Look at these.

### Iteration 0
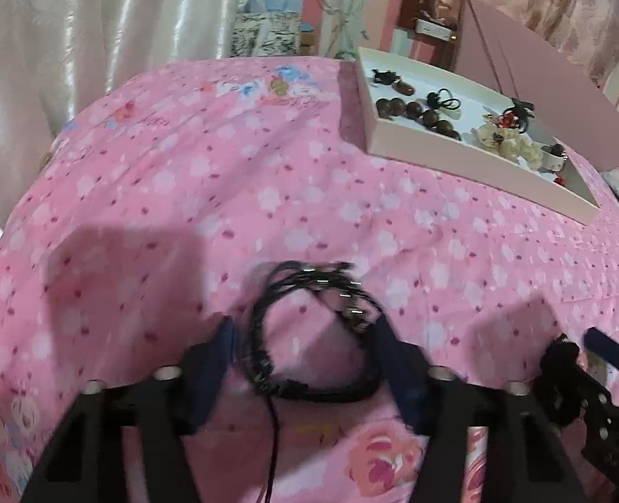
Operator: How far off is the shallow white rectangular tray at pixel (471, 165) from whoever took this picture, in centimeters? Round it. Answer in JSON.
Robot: {"estimate_cm": 20}
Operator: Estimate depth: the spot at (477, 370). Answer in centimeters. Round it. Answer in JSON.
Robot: {"estimate_cm": 12}
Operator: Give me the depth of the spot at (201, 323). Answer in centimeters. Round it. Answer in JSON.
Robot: {"estimate_cm": 12}

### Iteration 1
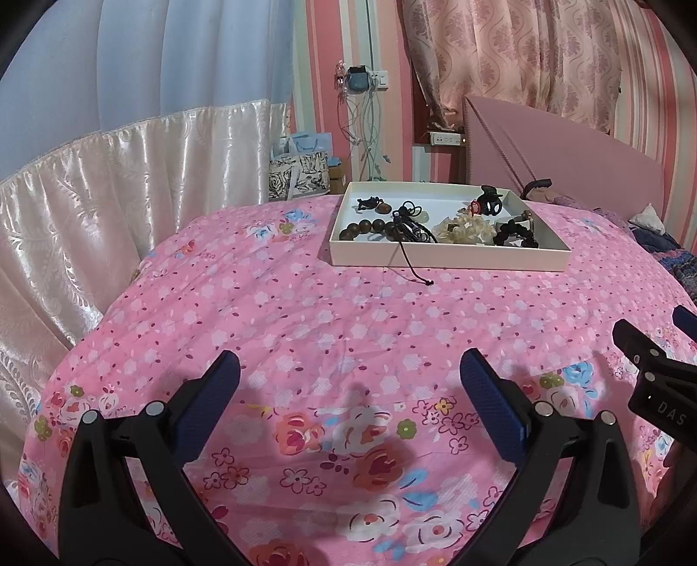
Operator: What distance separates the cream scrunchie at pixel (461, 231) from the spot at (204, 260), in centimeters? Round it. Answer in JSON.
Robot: {"estimate_cm": 36}
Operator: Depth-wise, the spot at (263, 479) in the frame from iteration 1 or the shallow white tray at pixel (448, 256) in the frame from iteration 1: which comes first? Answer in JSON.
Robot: {"estimate": "spot at (263, 479) in the frame from iteration 1"}
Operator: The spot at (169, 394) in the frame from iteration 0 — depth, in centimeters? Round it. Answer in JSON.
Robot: {"estimate_cm": 6}
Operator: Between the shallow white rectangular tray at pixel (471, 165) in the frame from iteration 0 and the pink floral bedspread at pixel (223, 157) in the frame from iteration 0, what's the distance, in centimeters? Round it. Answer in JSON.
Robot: {"estimate_cm": 20}
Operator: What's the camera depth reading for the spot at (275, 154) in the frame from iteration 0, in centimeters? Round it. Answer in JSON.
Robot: {"estimate_cm": 19}
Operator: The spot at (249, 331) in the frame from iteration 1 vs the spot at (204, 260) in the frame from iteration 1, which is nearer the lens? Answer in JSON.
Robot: {"estimate": "spot at (249, 331) in the frame from iteration 1"}
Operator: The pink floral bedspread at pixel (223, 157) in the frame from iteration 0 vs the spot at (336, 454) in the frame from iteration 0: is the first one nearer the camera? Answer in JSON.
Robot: {"estimate": false}
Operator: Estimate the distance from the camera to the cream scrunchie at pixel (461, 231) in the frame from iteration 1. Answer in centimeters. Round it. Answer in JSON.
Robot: {"estimate_cm": 34}
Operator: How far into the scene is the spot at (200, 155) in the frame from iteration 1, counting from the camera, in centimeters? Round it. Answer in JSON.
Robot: {"estimate_cm": 49}
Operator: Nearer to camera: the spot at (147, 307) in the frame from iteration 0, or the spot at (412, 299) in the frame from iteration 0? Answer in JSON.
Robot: {"estimate": "spot at (147, 307) in the frame from iteration 0"}
